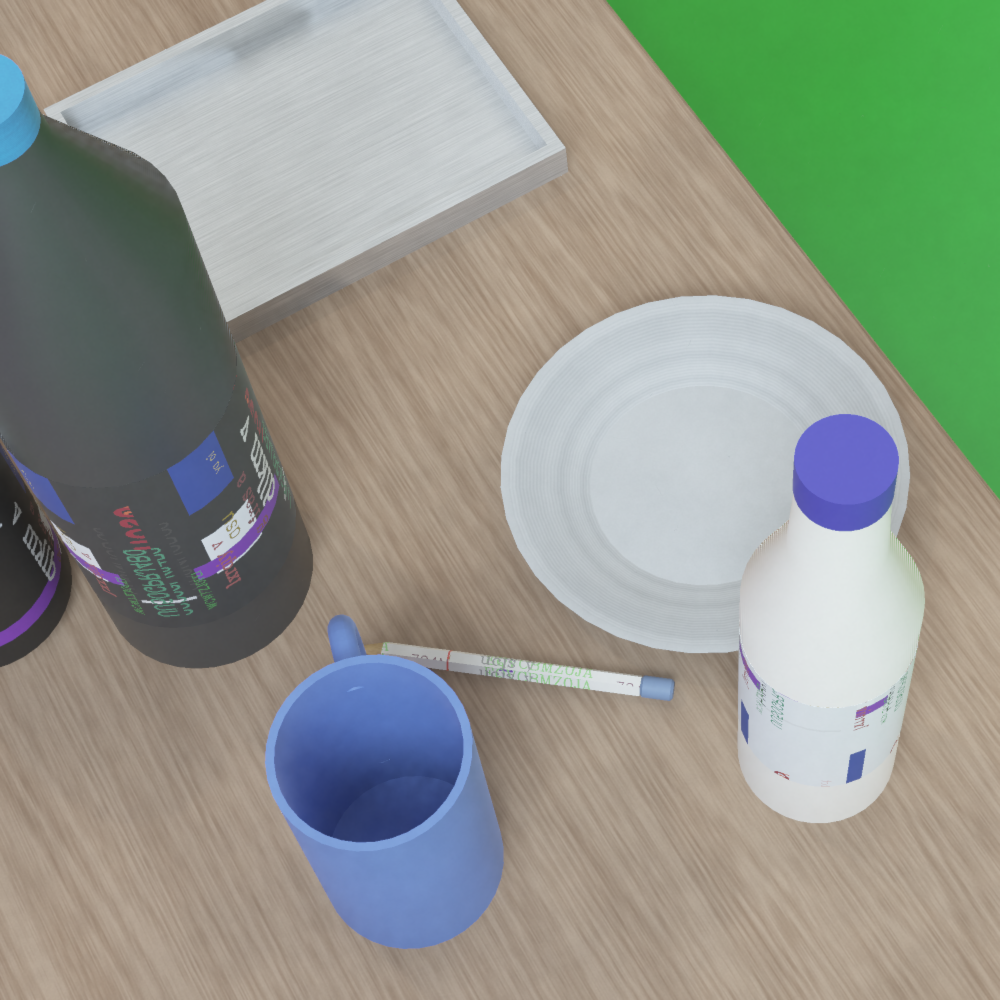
Quick one: the mug at pixel (382, 783) or the tray at pixel (324, 141), which is farther out from the camera?
The tray.
how far the pencil at pixel (529, 670) from the plate at pixel (674, 459)
About 11.2 cm.
Could you estimate how far the plate at pixel (674, 459) is from the camera?
About 87.3 cm.
Where along the depth axis is the pencil at pixel (529, 670), counting from the camera?
About 83.0 cm.
distance camera pixel (41, 625)
About 85.0 cm.
Tell me how far it is between pixel (590, 514) and pixel (468, 221).
About 16.1 cm.
How far away does pixel (282, 692) sit from the point where this was shot?
About 84.5 cm.
What's the camera's distance to pixel (313, 244)?
About 94.2 cm.
